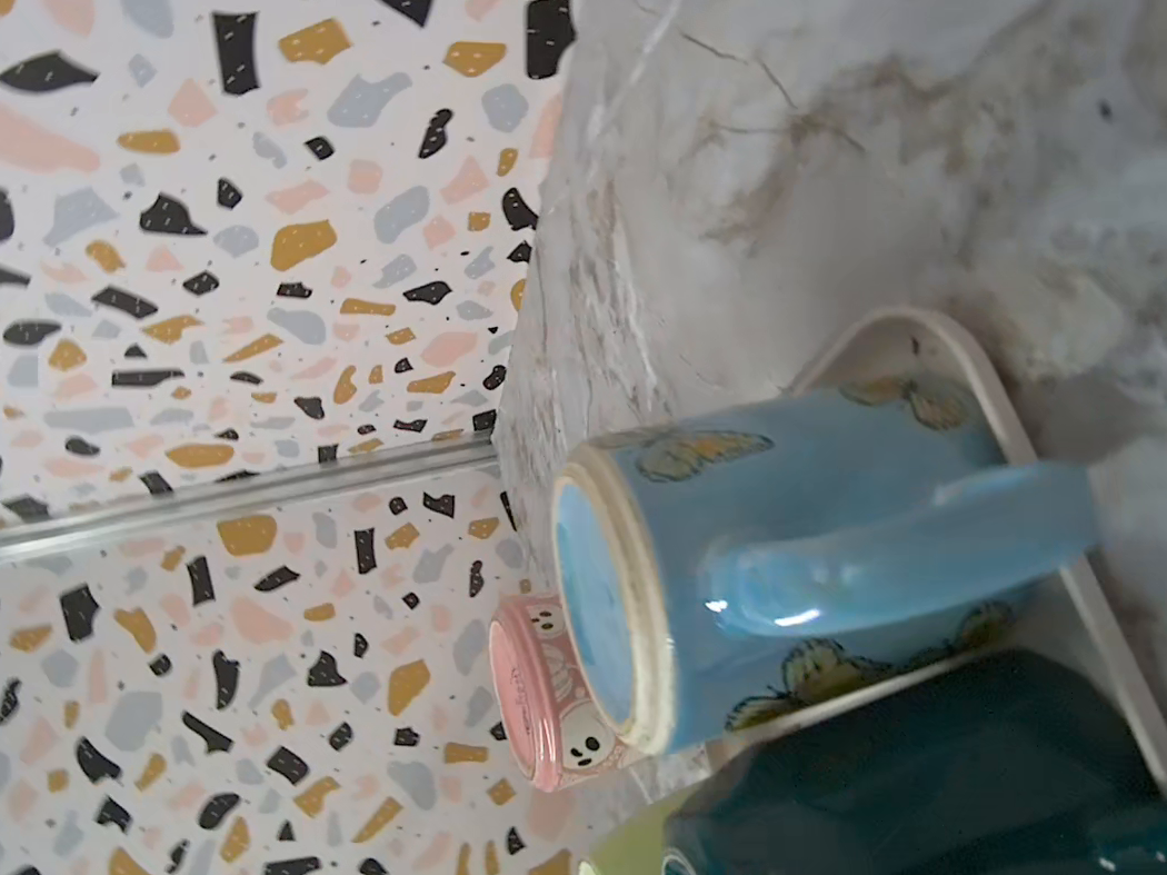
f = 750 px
Query: Would the camera flash's light be stronger by the time it reached the pink mug at (562,743) than at the handle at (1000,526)?
Options: no | yes
Result: no
Query: Would a stick that only spans the distance from the camera to the blue mug at (800,544) be long enough to touch the pink mug at (562,743) from the camera?
Options: yes | no
Result: no
Query: Looking from the camera, on which side of the pink mug at (562,743) would you fail to find the handle, right or left?
Options: right | left
Result: left
Query: Suppose the blue mug at (800,544) and the handle trade spots. Would the blue mug at (800,544) then be the one farther left in the image?
Options: yes | no
Result: no
Query: If the blue mug at (800,544) is towed to the left on screen, is it being pulled toward the pink mug at (562,743)?
Options: no | yes
Result: yes
Query: Cropping slivers off the image's upper edge, which object is lost sooner, the pink mug at (562,743) or the handle?
Options: the pink mug | the handle
Result: the handle
